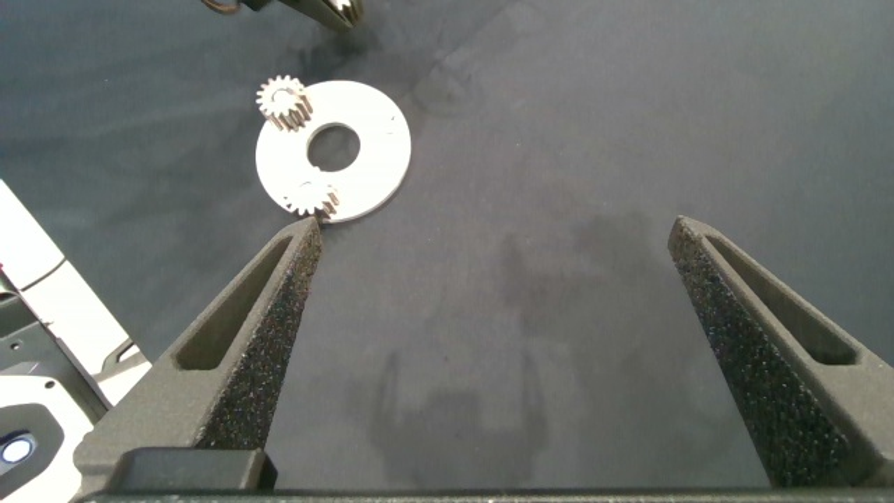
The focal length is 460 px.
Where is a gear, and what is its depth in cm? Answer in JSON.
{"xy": [284, 104], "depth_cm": 38.9}
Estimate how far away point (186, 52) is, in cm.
44.6
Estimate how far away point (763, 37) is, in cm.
43.5
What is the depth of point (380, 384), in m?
0.356
